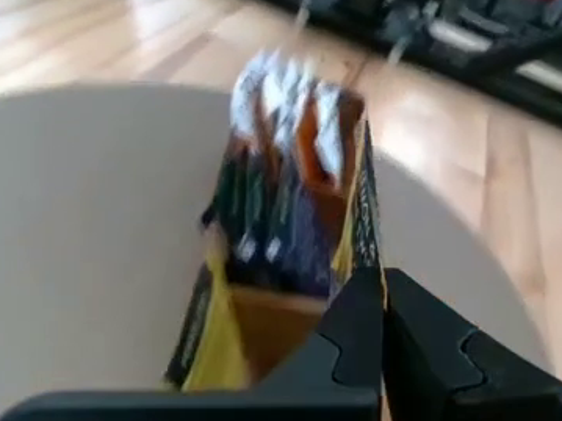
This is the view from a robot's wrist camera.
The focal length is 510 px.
### If I'm looking through this camera, how far away is the point at column 561, row 169?
approximately 453mm

### Judge whether the point at column 317, row 135 lies more than 340mm away from the camera.
no

### Is the point at column 3, row 295 more than 160mm from where the picture was taken?
yes

### Let me know the depth of the point at column 118, row 133.
approximately 329mm

### From where the camera sits, does the point at column 11, row 274 lie nearer than the point at column 18, row 14?
yes

### What depth does the camera see the point at column 373, row 274 at?
approximately 99mm

